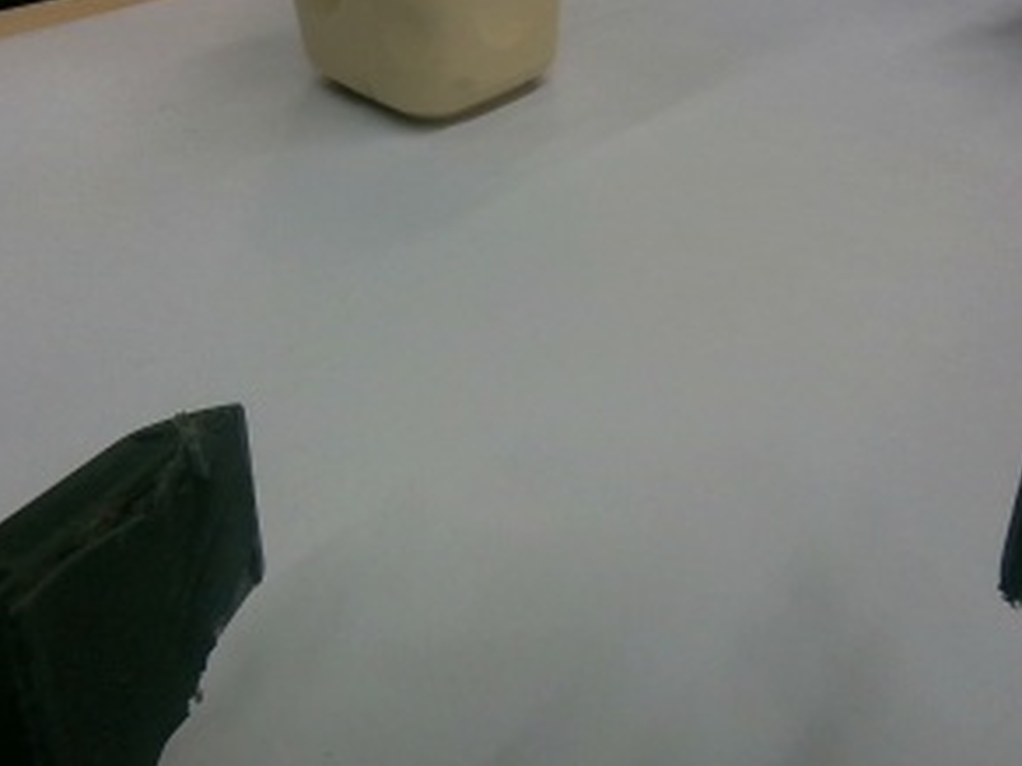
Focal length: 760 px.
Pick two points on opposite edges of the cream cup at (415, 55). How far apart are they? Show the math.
True span ≈ 9.7 cm
Endpoints: (306, 55), (554, 55)
Apparent span = 554 − 306 = 248 px
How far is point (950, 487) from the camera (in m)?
0.174
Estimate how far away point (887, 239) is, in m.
0.244
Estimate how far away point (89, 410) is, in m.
0.179
